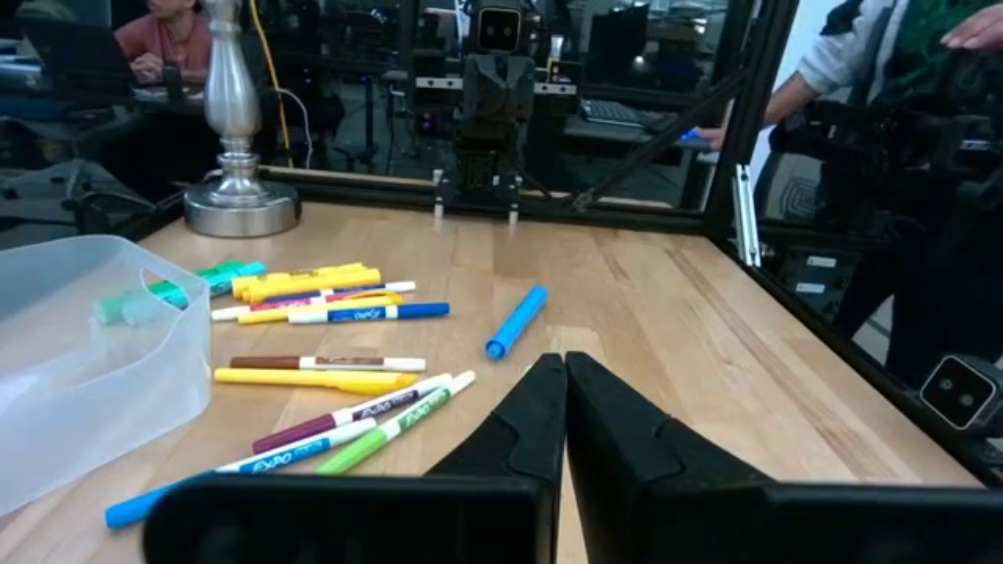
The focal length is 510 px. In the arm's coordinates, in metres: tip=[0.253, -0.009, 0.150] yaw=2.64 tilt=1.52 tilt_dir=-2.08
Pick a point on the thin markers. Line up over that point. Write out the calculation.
Thin markers: pixel (339, 420)
Where the gripper would land: below the picture
Error right in the picture ≈ -0.099 m
Error up in the picture ≈ 0.168 m
Picture right, in the arm's axes = (cos(yaw), sin(yaw)) = (cos(2.64), sin(2.64)) = (-0.877, 0.481)
Picture up, in the arm's axes = (-sin(yaw), cos(yaw)) = (-0.481, -0.877)
Move = error right × picture right + error up × picture up = -0.099 × (-0.877, 0.481) + 0.168 × (-0.481, -0.877) = (0.006, -0.195) m
Target = tip + move = (0.253, -0.009) + (0.006, -0.195) = (0.259, -0.204) m
Distance to move = √(0.006² + (-0.195)²) = 0.195 m
Lined up before the move (within 0.02 m)? 0.195 ≥ 0.02, so no
